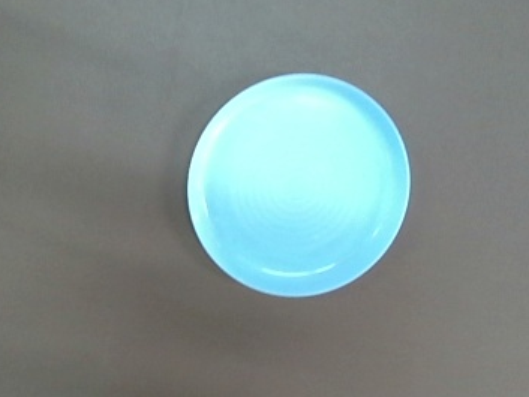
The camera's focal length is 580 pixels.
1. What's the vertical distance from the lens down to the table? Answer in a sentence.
The camera is at 49.7 centimeters.
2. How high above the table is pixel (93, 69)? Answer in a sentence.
It's 0.0 centimeters up.
